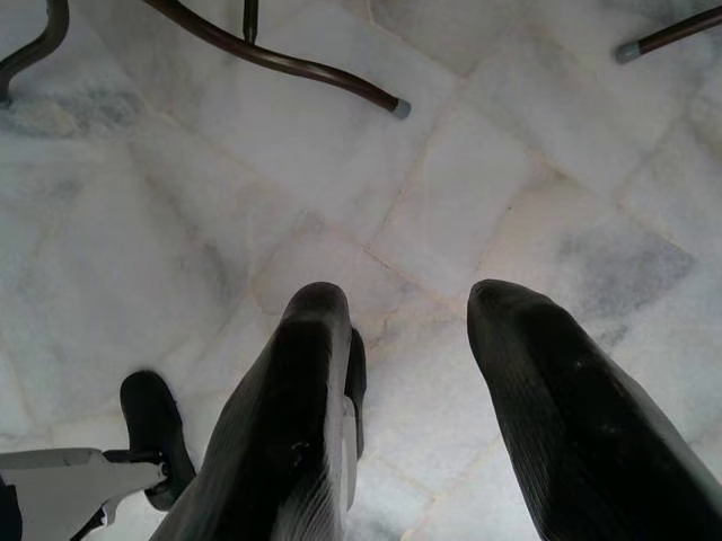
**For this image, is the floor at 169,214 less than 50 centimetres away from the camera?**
nope

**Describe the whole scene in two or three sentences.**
The camera looks down at a pale, marble-like floor with irregular slabs and faint seams. Two dark, ribbed gripper fingers reach in from the bottom, and another dark rounded part on a light grey arm shows at the lower left. Along the top are curved brown metal legs, some with grey end caps.

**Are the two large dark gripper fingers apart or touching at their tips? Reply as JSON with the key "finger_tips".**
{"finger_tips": "apart"}

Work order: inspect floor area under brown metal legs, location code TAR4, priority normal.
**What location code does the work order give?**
The location code is TAR4.

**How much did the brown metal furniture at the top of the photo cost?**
Can't tell from the photo.

